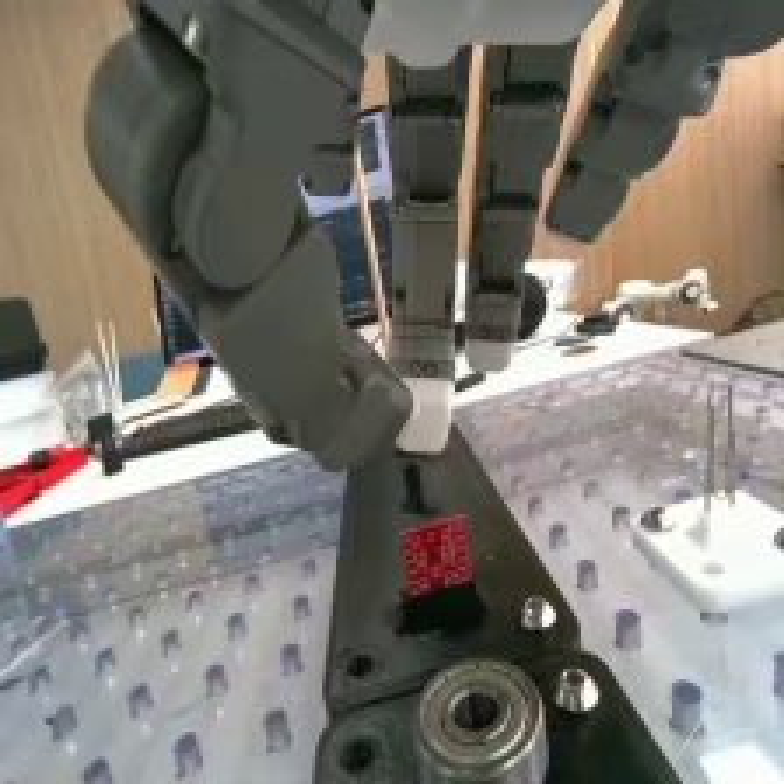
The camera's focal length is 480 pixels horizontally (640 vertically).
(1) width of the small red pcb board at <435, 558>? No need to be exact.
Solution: 2 cm
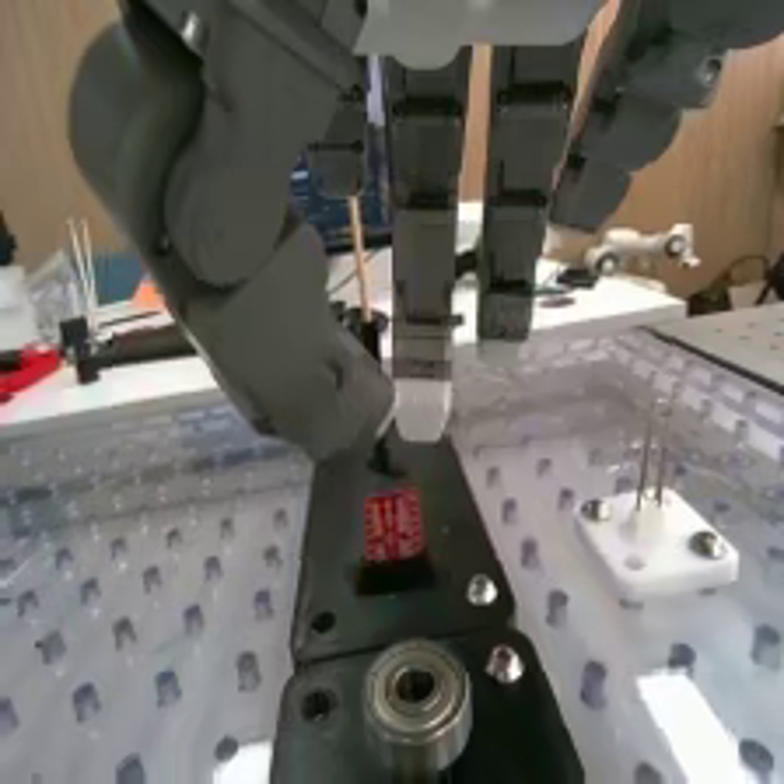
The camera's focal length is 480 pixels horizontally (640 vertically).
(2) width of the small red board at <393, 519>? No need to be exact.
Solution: 2 cm
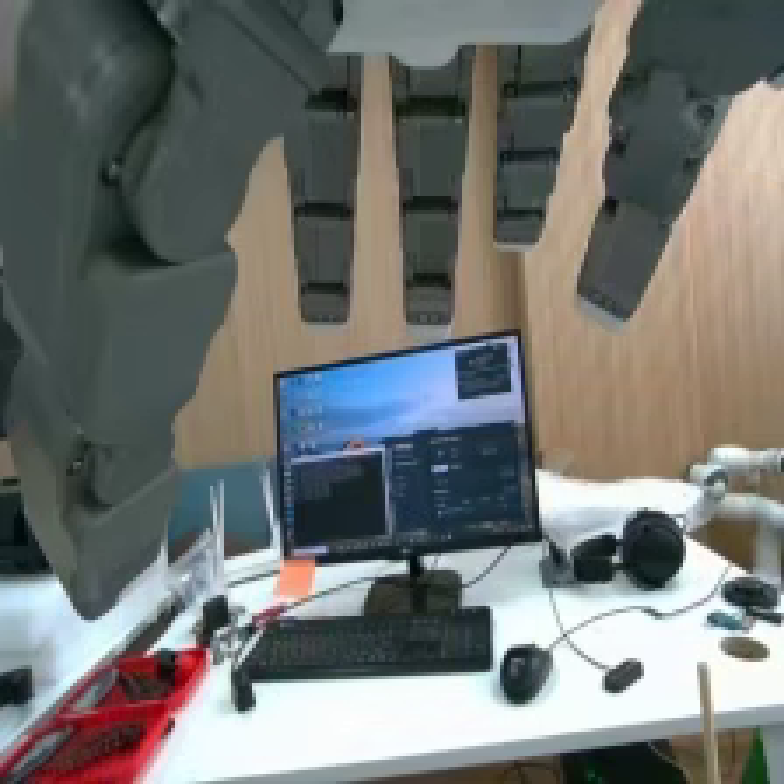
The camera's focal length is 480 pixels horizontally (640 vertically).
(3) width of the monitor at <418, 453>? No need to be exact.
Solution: 52 cm
